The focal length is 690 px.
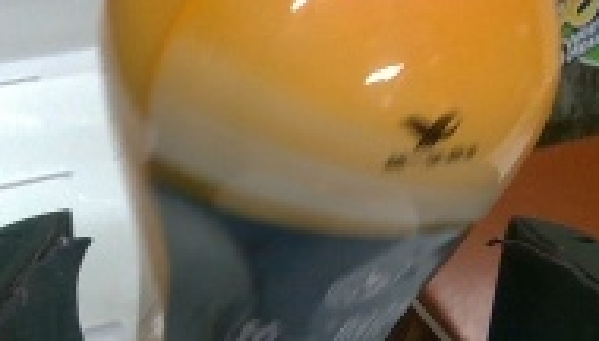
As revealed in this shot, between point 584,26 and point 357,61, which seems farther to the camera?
point 584,26

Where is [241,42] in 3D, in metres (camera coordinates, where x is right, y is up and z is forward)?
(-0.007, 0.014, 0.075)

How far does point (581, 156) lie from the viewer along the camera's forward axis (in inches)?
7.35

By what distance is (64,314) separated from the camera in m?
0.09

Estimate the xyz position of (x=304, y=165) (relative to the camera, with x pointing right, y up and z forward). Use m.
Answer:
(0.000, 0.000, 0.077)

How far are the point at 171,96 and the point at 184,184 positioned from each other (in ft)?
0.04

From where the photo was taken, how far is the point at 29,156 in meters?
0.23

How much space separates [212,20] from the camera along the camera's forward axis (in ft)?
0.25

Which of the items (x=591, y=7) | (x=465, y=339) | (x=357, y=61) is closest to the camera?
(x=357, y=61)

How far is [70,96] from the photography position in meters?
0.26

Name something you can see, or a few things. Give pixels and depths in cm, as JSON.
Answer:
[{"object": "bottle", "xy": [329, 159], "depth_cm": 7.7}]

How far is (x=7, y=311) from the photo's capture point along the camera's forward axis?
72mm

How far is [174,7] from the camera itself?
0.255 feet

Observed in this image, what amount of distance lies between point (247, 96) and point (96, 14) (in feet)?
0.69

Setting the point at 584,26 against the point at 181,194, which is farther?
the point at 584,26

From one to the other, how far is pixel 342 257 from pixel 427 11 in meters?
0.03

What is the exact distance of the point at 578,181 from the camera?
0.589 feet

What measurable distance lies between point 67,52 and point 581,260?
0.749 ft
